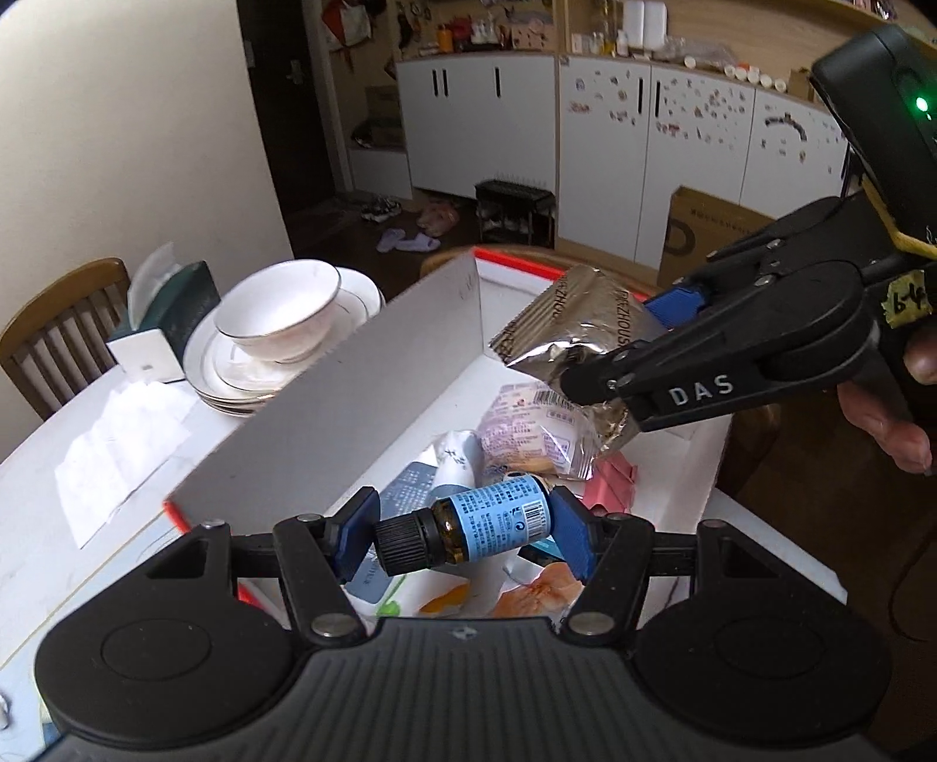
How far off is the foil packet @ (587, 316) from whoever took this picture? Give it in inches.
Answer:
Maybe 7.8 inches.
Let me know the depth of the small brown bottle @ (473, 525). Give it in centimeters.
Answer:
About 13.4 centimeters.
